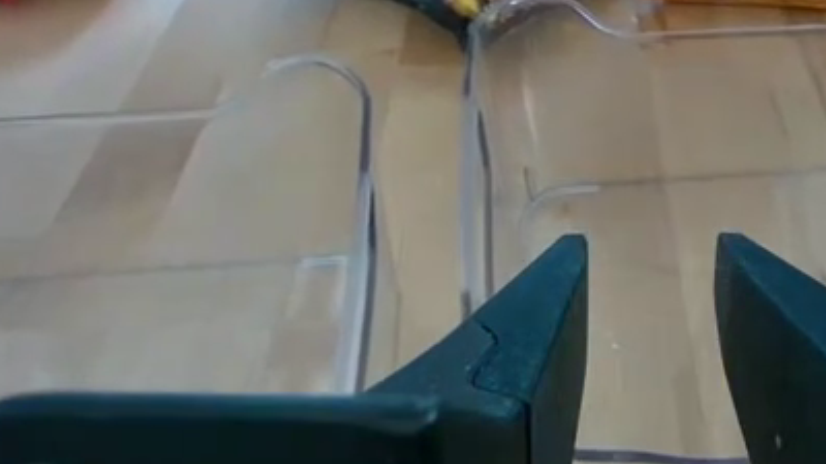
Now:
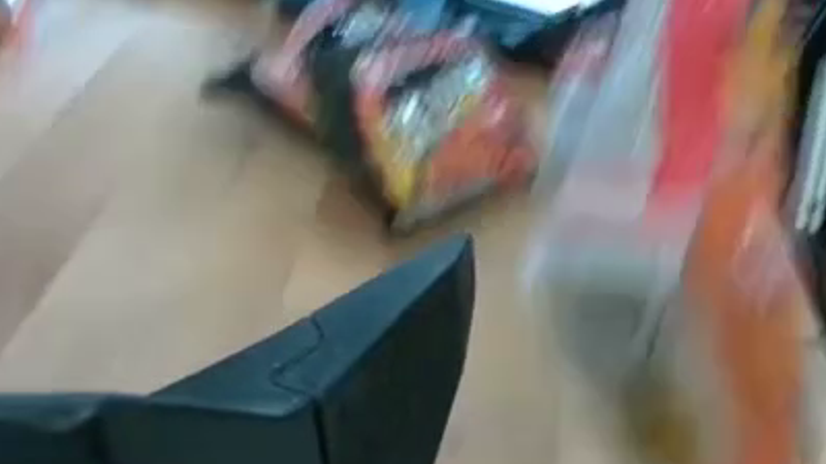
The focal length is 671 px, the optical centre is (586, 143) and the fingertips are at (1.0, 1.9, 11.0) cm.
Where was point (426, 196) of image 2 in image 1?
out of view
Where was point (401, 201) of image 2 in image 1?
[471, 9]
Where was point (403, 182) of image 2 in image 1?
out of view
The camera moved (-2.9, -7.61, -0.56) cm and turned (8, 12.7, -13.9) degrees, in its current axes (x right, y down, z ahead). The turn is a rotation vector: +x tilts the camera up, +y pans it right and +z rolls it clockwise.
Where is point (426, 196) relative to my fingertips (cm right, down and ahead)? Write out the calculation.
Same point in image 1: out of view, so can't triangulate
Depth ≈ 35.6 cm
Right of the camera = (x - centre x) · depth / focal length = (426 - 586) · 35.6 / 671 = -8.5 cm
Down from the camera = (y - centre y) · depth / focal length = (196 - 143) · 35.6 / 671 = 2.8 cm
Offset = (right, down, depth) - fingertips = (-8.5, 2.8, 35.6) - (1.0, 1.9, 11.0) = (-9.5, 0.9, 24.6) cm
Between the fingers? no
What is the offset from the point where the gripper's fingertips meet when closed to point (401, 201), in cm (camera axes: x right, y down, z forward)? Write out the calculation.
Same point in image 1: (471, 9)
Lens distortion: small
With the camera's turn undone = (471, 9) rotated by (-8, -12.7, 13.9) degrees = (341, 56)
Disparity in y = 56 - 201 = -145 px
Pixels from centre = 56 - 143 = -87 px
Depth = (focal length · move down - pixels from centre · move ahead) / disparity = (671 · (-7.61) - (-87) · (-0.56)) / (-145) = (-5106.31 - 48.72) / (-145) = -5155.03 / (-145) = 35.6 cm
Right of the camera = (x - centre x) · depth / focal length = (401 - 586) · 35.6 / 671 = -9.8 cm
Down from the camera = (y - centre y) · depth / focal length = (201 - 143) · 35.6 / 671 = 3.1 cm
Offset = (right, down, depth) - fingertips = (-9.8, 3.1, 35.6) - (1.0, 1.9, 11.0) = (-10.8, 1.2, 24.6) cm
Between the fingers? no
